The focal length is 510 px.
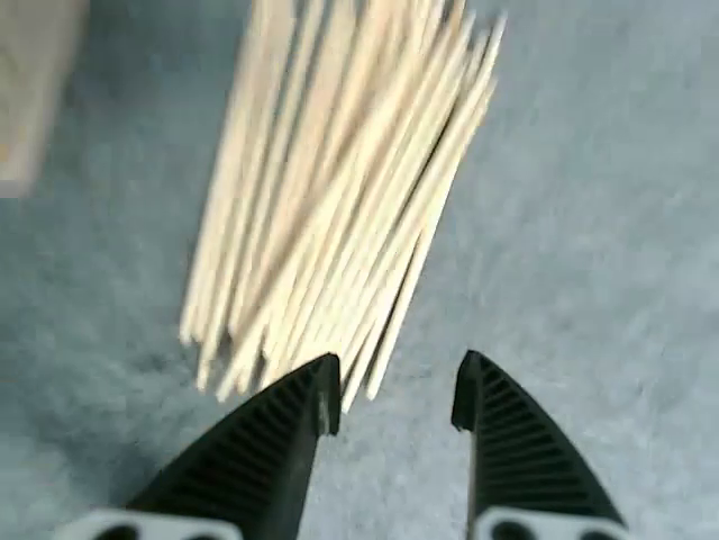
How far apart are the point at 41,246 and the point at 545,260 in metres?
0.24

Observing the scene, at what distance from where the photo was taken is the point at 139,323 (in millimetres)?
243

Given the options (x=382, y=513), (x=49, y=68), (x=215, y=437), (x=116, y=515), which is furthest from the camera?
(x=382, y=513)

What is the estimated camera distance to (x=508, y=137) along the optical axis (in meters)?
0.25

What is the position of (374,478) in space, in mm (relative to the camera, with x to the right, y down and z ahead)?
(1, 112, 273)

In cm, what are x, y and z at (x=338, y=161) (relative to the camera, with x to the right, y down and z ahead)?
(-1.7, -5.2, 24.0)

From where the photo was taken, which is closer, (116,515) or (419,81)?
(116,515)

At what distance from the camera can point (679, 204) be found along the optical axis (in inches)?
10.27

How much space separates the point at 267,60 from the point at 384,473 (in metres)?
0.21

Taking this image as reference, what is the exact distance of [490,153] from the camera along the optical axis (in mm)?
246

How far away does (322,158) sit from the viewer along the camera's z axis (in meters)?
0.24

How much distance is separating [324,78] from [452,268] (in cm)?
10.9

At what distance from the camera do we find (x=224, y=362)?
250mm

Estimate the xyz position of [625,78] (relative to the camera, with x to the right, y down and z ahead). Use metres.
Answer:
(0.123, -0.093, 0.248)

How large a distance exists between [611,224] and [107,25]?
0.25 m

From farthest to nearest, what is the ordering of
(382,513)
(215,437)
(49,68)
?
(382,513)
(49,68)
(215,437)

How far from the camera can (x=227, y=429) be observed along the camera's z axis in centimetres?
9.7

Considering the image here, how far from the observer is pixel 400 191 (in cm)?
24.4

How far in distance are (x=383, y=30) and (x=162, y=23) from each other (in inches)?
3.83

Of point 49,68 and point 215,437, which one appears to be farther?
point 49,68

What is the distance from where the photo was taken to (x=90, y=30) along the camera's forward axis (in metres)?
0.22

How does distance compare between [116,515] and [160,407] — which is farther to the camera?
[160,407]

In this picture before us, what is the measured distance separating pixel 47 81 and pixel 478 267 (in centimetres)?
20.8
